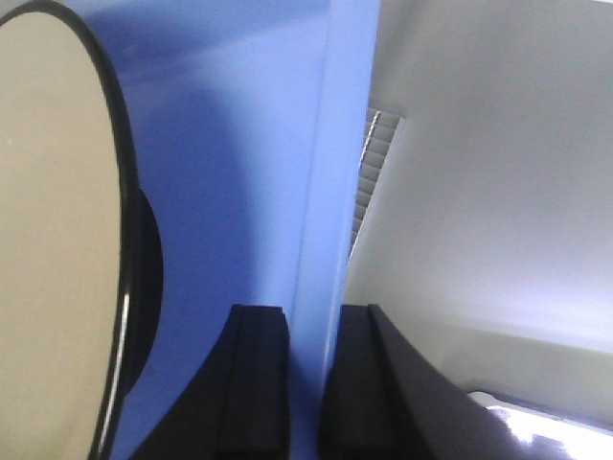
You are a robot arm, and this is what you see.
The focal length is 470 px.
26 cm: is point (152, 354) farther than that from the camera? Nope.
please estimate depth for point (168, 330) Approximately 20.2 cm.
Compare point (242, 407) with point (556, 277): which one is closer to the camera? Point (242, 407).
